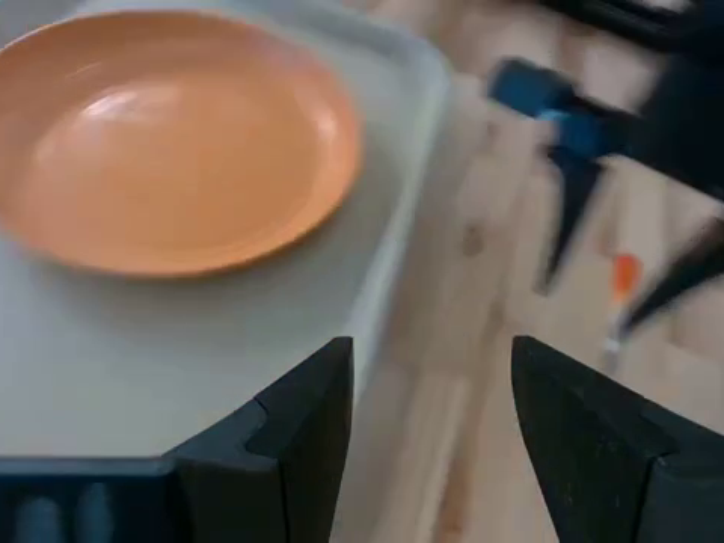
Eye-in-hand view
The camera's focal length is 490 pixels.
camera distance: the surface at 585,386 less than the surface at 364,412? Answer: Yes.
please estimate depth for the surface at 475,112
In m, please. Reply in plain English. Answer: 0.462 meters.
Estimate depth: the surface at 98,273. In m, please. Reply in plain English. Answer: The surface at 98,273 sits about 0.302 meters away.
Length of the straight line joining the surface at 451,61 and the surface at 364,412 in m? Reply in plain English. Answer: Roughly 0.385 meters in a straight line.
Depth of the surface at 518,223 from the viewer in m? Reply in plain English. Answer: Close to 0.388 meters.
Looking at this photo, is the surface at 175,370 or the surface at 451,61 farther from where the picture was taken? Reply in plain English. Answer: The surface at 451,61 is the farther one.
